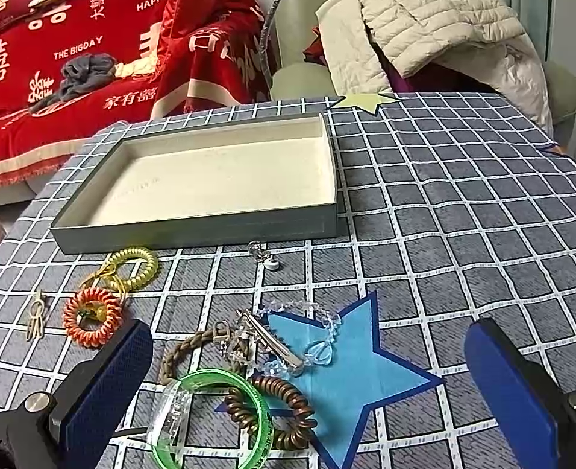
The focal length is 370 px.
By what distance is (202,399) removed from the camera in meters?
0.215

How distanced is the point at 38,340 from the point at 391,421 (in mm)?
285

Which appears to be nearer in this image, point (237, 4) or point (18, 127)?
point (18, 127)

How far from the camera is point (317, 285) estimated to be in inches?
11.05

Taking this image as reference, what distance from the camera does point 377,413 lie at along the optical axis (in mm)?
195

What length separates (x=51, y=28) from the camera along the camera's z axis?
1.417 meters

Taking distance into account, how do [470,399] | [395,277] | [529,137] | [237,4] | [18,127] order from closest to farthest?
[470,399], [395,277], [529,137], [18,127], [237,4]

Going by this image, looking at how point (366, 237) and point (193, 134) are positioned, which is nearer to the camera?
point (366, 237)

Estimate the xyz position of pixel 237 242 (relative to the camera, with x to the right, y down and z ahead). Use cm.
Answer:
(-4.4, 0.7, 32.7)

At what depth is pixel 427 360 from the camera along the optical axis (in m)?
0.216

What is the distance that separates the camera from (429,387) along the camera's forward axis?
20.1 cm

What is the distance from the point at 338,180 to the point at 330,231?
93 mm

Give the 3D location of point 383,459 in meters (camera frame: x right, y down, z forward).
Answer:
(0.050, 0.124, 0.172)

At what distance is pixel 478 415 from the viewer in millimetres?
179

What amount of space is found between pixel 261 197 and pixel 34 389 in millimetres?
283

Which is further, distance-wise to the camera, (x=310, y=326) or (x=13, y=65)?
(x=13, y=65)

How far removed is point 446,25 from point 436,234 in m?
0.593

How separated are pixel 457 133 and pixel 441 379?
0.362 metres

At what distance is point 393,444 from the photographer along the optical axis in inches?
7.00

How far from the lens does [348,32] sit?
796 millimetres

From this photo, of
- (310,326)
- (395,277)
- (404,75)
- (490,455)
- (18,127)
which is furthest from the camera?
(18,127)

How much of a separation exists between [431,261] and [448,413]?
130 mm

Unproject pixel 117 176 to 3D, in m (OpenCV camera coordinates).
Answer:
(-0.232, -0.076, 0.460)
